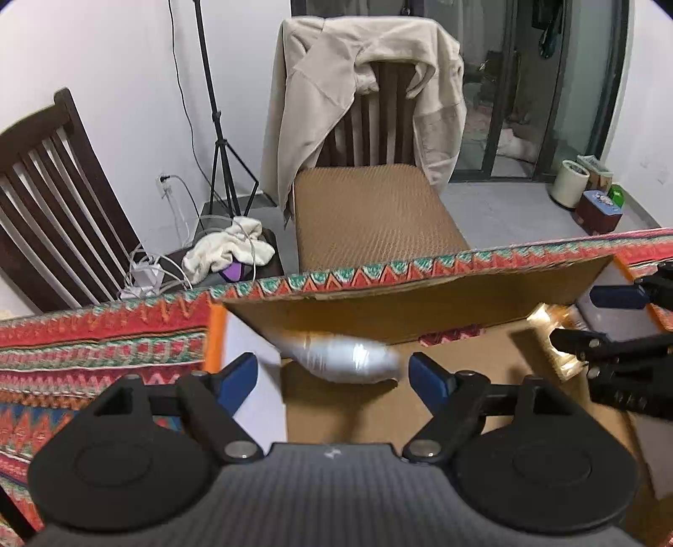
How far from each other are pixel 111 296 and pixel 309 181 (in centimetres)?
59.4

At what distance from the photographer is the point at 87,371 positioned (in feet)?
0.700

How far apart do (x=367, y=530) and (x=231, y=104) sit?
1451 millimetres

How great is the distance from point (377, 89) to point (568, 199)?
162.4 cm

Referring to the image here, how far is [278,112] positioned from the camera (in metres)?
0.755

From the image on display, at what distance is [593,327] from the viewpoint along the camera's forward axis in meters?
0.216

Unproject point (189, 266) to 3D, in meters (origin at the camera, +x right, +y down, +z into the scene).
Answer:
(-0.332, -0.031, 0.665)

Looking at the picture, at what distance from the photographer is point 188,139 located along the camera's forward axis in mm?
1152

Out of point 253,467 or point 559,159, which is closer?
point 253,467

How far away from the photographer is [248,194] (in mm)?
1558

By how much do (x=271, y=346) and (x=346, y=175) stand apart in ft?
2.329

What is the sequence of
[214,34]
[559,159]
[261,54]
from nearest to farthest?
[214,34] < [261,54] < [559,159]

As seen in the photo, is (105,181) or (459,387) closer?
(459,387)

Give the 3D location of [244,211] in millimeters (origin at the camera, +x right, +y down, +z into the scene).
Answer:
(-476, -366, 1590)

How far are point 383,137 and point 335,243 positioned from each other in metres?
0.409

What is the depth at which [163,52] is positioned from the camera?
80.4 cm

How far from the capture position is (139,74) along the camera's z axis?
0.709 meters

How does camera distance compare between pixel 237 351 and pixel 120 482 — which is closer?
pixel 120 482

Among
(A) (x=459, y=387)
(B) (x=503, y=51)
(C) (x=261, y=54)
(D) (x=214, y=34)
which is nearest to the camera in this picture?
(A) (x=459, y=387)

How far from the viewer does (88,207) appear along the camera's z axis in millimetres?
553

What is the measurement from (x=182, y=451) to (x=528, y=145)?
2659mm

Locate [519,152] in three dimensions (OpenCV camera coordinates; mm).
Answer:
(1453, -1008, 2014)

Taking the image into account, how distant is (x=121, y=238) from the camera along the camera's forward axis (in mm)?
678
